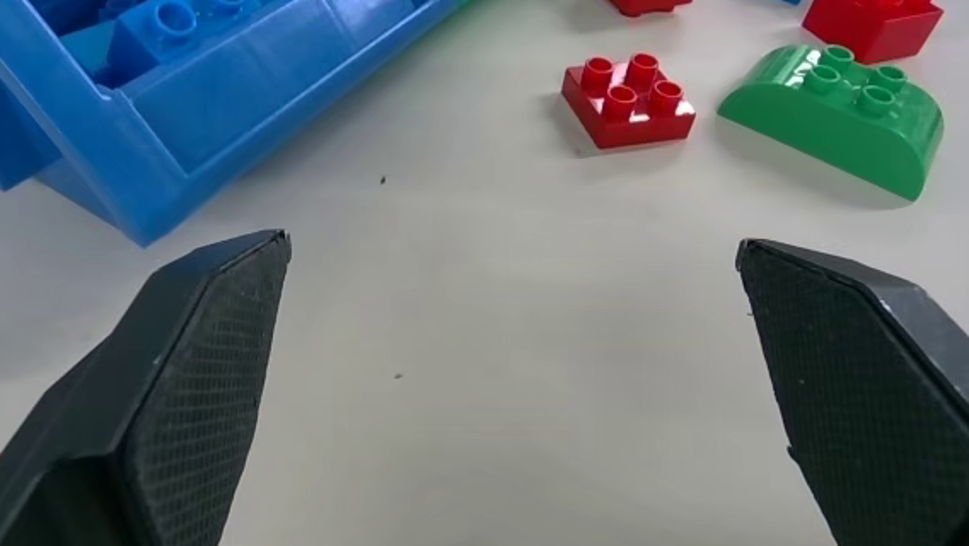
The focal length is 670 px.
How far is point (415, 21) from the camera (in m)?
0.19
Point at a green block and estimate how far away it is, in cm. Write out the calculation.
Pixel: (853, 115)
Endpoints: (754, 67), (936, 148)
Apparent span = √((936 − 754)² + (148 − 67)²) = 199 px
Actual span ≈ 5.7 cm
Distance = focal length × actual span / apparent span = 670 × 5.7 / 199 = 19.2 cm
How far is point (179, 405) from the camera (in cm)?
6.5
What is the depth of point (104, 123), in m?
0.12
